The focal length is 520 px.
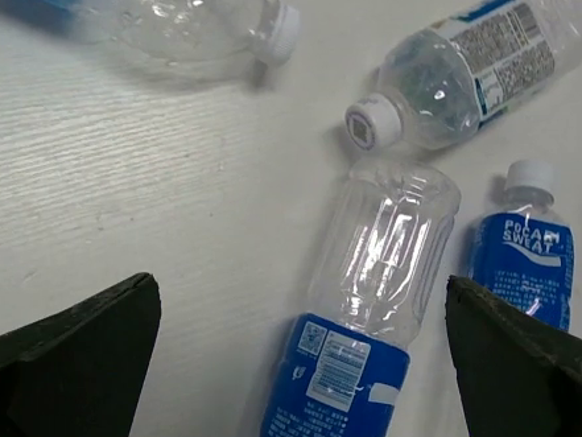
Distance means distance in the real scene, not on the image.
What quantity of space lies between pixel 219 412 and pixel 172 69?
188 millimetres

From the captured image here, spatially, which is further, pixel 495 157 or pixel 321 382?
pixel 495 157

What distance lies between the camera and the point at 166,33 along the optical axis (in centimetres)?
24.4

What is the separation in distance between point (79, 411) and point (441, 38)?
0.255 meters

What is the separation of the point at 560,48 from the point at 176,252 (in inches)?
10.24

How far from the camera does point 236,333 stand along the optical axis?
0.287 m

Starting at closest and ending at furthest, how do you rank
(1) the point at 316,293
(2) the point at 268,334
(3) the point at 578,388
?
(3) the point at 578,388 < (1) the point at 316,293 < (2) the point at 268,334

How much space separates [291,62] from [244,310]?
14.9 cm

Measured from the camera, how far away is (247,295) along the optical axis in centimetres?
29.1

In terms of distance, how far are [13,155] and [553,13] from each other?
0.314 meters

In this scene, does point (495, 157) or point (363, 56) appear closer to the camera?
point (363, 56)

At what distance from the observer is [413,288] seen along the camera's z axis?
26.9 cm

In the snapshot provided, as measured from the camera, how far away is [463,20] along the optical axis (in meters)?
0.287

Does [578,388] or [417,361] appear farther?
[417,361]

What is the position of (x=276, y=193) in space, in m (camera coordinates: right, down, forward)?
(-0.008, -0.014, 0.302)

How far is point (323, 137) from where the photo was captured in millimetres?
316

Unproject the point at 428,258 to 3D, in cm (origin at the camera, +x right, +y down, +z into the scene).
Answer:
(7.4, 2.1, 27.6)

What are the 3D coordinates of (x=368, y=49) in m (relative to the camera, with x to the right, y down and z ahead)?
(0.050, -0.108, 0.332)

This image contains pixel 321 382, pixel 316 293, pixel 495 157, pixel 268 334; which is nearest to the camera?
pixel 321 382

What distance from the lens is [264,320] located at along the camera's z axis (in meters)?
0.293

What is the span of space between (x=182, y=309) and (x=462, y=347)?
0.593 feet

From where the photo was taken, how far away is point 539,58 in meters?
0.300

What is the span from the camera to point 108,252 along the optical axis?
0.268m
